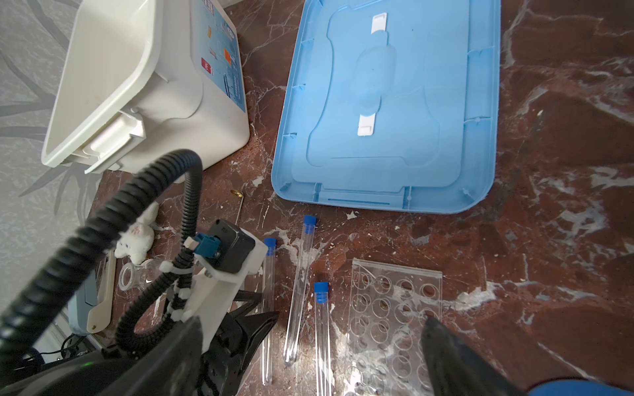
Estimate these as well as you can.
Is the small jar near column 132, row 276 set back farther from the camera than the rack near column 395, row 309? yes
How far is point column 333, row 186 from where the picture was taken, in centimetres? 27.7cm
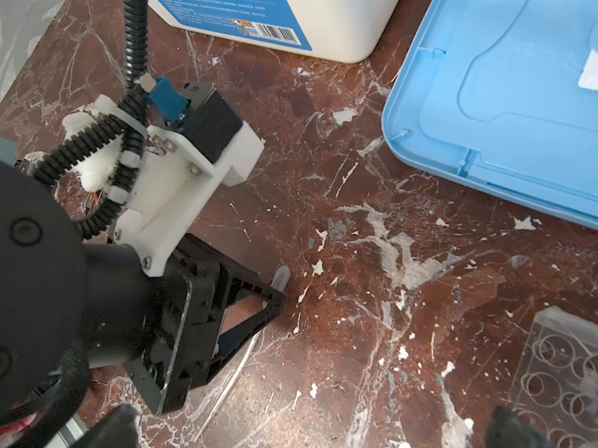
Is point column 97, row 408 set back farther from the camera than point column 137, row 185? yes
How far is point column 451, row 148 from where the picture was taken, in centimetres? 25.0cm
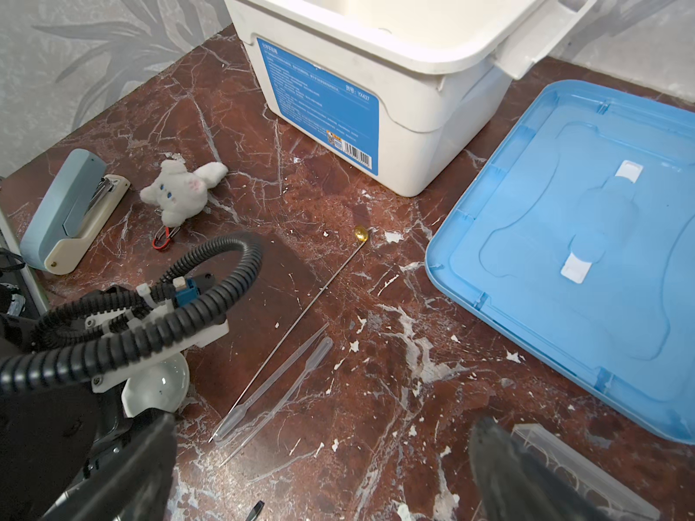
Is the droppers near column 290, row 390 set back farther from the camera than the stapler near column 71, row 212? no
How far is point column 107, row 486 from where the picture was taken, in centimetres? 6.1cm
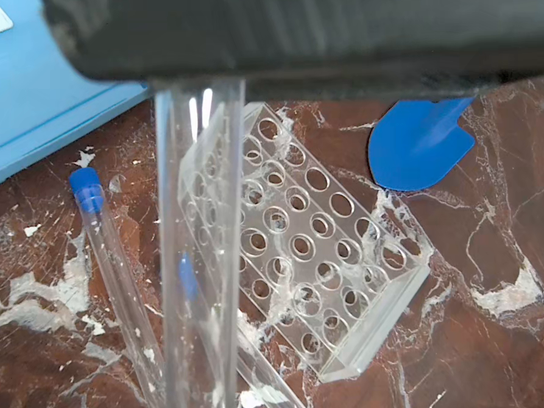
Is point column 47, row 127 set back farther from the camera than point column 74, row 381? yes
How far is point column 341, row 151 from where the picture was taken, in centimetres? 30.4cm
